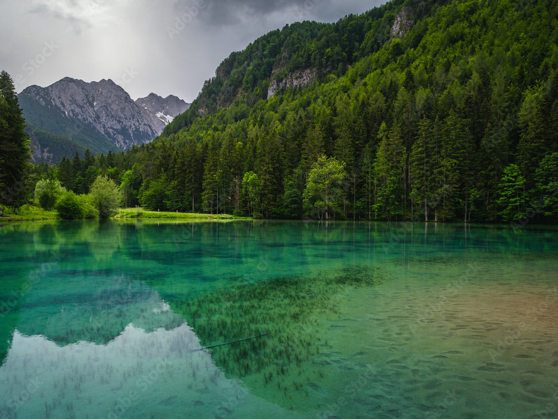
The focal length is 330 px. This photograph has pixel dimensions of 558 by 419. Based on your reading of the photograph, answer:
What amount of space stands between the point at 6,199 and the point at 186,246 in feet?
147

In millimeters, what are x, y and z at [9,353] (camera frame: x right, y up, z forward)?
(-5118, -2744, 6116)

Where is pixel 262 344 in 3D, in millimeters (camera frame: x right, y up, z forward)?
(-334, -2726, 6691)

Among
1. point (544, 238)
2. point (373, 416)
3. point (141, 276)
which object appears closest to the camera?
point (373, 416)

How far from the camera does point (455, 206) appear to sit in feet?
216

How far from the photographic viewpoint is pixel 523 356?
6.31m

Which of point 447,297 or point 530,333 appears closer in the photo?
point 530,333

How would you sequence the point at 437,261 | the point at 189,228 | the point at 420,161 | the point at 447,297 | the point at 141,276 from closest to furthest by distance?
the point at 447,297, the point at 141,276, the point at 437,261, the point at 189,228, the point at 420,161

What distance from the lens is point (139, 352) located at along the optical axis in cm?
630

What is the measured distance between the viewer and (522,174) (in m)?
61.2

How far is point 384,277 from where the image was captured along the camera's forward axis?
13.9m

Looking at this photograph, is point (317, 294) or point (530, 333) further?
point (317, 294)

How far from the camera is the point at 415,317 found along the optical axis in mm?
8589

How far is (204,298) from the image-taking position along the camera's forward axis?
10.3 m

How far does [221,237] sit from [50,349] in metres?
24.8

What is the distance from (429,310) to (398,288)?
2.66m

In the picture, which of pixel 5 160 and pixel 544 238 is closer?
pixel 544 238

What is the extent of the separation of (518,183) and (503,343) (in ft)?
211

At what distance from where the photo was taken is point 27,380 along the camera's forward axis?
514 centimetres

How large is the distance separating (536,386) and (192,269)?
13.0 meters

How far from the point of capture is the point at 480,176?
64707 mm

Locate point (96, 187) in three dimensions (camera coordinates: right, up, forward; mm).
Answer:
(-37777, 4543, 67440)

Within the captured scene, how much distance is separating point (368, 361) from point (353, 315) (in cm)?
289
